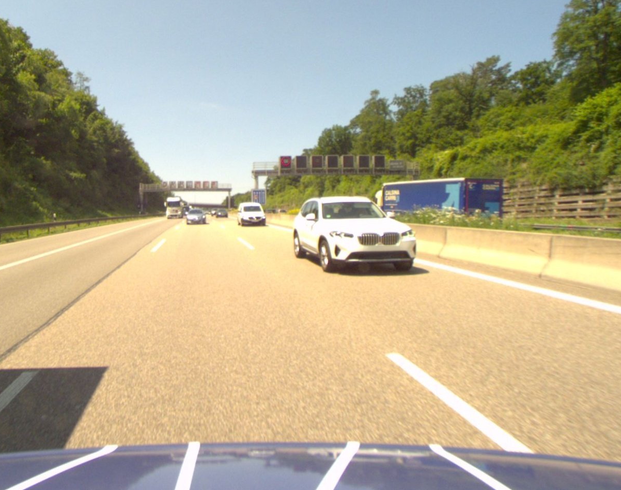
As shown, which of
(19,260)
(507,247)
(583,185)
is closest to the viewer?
(507,247)

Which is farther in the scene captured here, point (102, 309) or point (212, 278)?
point (212, 278)

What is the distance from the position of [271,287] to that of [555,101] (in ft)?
297

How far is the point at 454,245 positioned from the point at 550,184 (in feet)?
119

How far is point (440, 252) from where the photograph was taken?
44.5ft

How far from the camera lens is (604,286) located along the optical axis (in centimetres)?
881

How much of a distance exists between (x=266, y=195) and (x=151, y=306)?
5032 cm

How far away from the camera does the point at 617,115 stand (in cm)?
3960

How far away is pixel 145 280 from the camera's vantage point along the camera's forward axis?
10.00 metres

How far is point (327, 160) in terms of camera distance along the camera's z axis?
59.1m

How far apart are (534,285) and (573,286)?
0.74 m

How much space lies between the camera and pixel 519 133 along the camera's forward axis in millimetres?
49896

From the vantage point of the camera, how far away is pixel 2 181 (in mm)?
35374

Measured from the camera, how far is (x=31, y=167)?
158ft

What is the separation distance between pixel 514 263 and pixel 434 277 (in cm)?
156

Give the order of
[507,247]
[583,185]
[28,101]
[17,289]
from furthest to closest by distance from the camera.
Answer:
[28,101] → [583,185] → [507,247] → [17,289]

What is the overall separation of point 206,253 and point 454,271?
7.59 meters

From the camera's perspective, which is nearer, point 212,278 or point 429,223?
point 212,278

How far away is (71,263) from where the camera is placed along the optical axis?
1308 cm

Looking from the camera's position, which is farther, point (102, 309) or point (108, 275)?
point (108, 275)

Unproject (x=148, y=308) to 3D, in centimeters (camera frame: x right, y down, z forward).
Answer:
(-274, 106, 744)

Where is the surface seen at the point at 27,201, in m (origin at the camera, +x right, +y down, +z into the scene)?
(-24.62, -3.59, 36.02)

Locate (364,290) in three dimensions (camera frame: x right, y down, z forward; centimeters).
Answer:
(80, 81, 921)
